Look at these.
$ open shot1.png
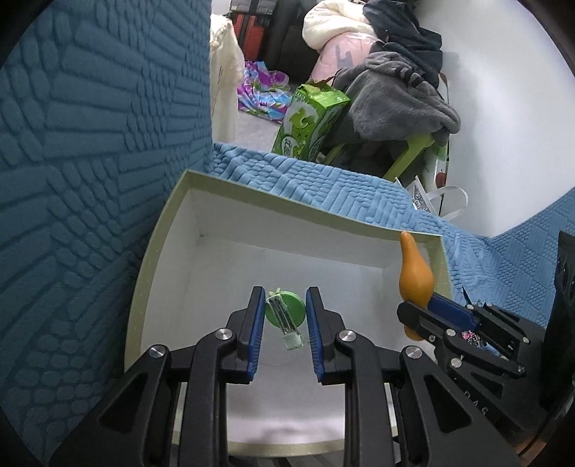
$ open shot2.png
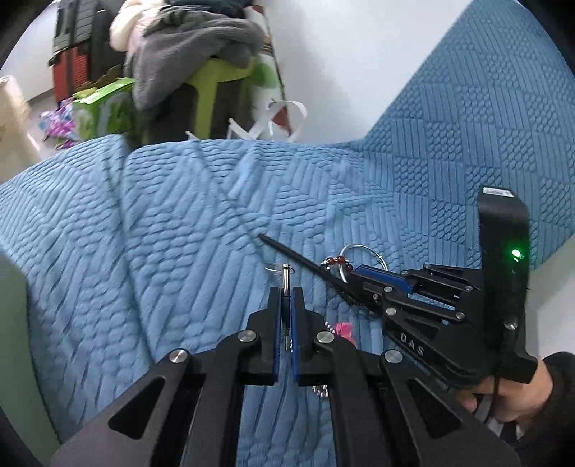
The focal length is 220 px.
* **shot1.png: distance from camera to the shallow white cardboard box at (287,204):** 158 mm
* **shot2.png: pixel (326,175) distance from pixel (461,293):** 216 mm
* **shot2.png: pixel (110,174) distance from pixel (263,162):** 171 mm
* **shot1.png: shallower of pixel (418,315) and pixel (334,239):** pixel (418,315)
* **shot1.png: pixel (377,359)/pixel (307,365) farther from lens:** pixel (307,365)
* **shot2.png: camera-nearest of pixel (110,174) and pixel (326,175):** pixel (110,174)
